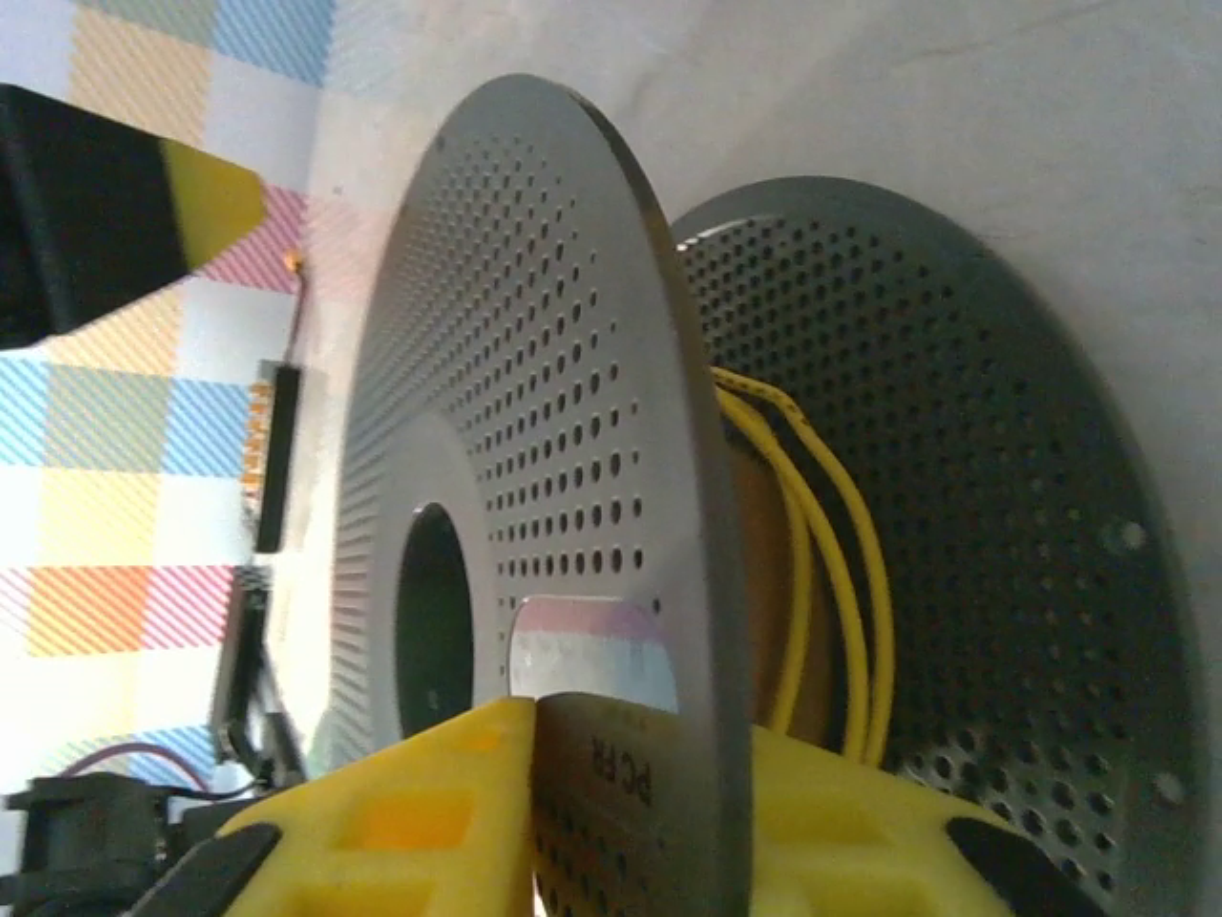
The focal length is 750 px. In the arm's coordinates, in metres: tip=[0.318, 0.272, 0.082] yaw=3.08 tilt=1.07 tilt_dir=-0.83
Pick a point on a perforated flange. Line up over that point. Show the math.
Perforated flange: at (1045, 688)
Spot straight below the gripper: (887, 705)
Error right in the image ≈ 0.024 m
Error up in the image ≈ 0.003 m
Image right, in the arm's axes = (cos(yaw), sin(yaw)) = (cos(3.08), sin(3.08)) = (-0.998, 0.062)
Image up, in the arm's axes = (-sin(yaw), cos(yaw)) = (-0.062, -0.998)
Move = error right · image right + error up · image up = 0.024 · (-0.998, 0.062) + 0.003 · (-0.062, -0.998) = (-0.024, -0.002) m
Goal = tip + move = (0.318, 0.272) + (-0.024, -0.002) = (0.294, 0.270) m
Length of the move = √((-0.024)² + (-0.002)²) = 0.024 m
Already lined up (within 0.02 m)? 0.024 ≥ 0.02, so no
